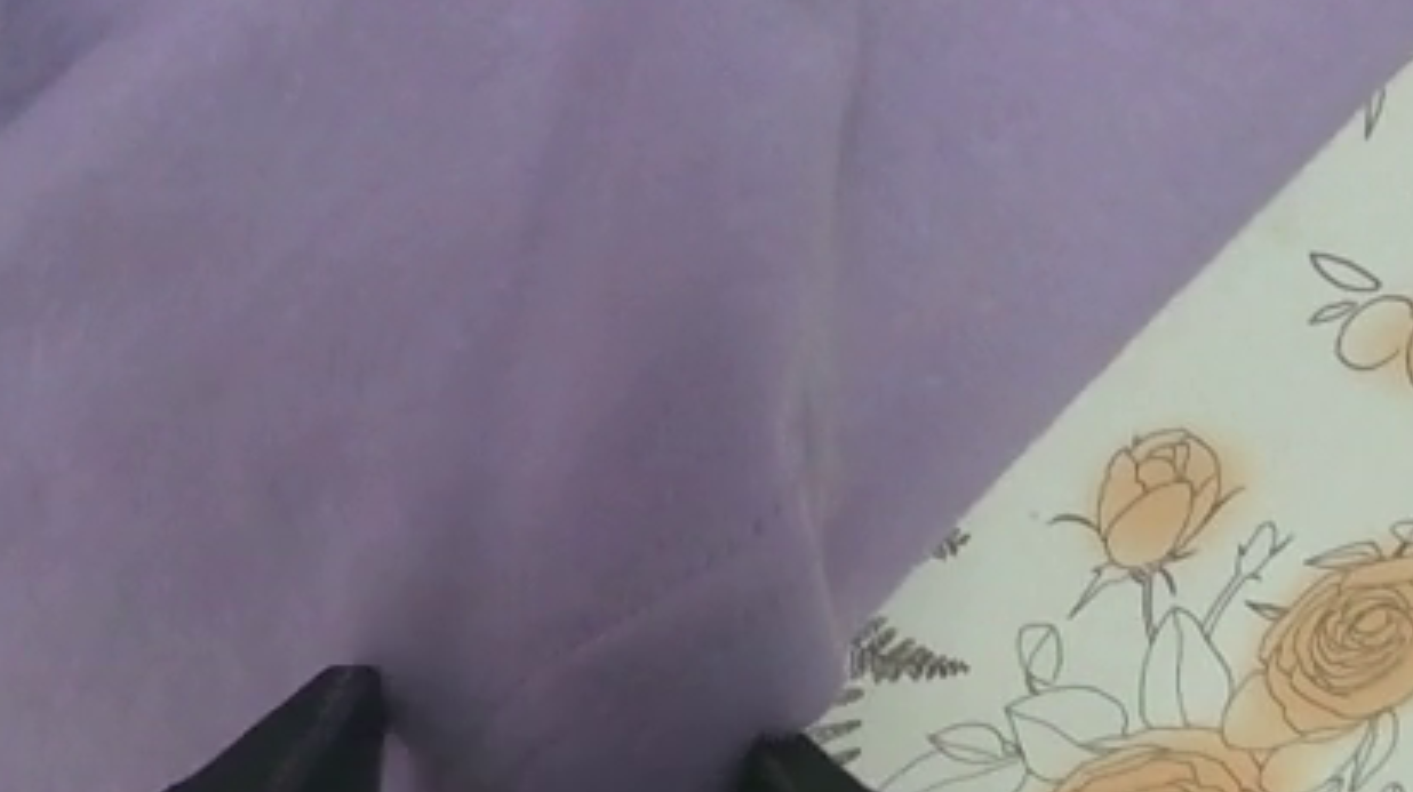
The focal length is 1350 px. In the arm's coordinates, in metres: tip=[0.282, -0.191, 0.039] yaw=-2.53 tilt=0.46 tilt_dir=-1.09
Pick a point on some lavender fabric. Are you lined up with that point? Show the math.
Lavender fabric: at (156, 210)
Where the gripper would land: (531, 686)
Gap right in the image ≈ -0.038 m
Gap up in the image ≈ 0.051 m
Image right, in the arm's axes = (cos(yaw), sin(yaw)) = (cos(-2.53), sin(-2.53)) = (-0.819, -0.574)
Image up, in the arm's axes = (-sin(yaw), cos(yaw)) = (0.574, -0.819)
Move = gap right * image right + gap up * image up = -0.038 * (-0.819, -0.574) + 0.051 * (0.574, -0.819) = (0.060, -0.020) m
Target = tip + move = (0.282, -0.191) + (0.060, -0.020) = (0.342, -0.211) m
Length of the move = sqrt(0.060^2 + (-0.020)^2) = 0.063 m
Lined up (within 0.02 m)? 0.063 >= 0.02, so no
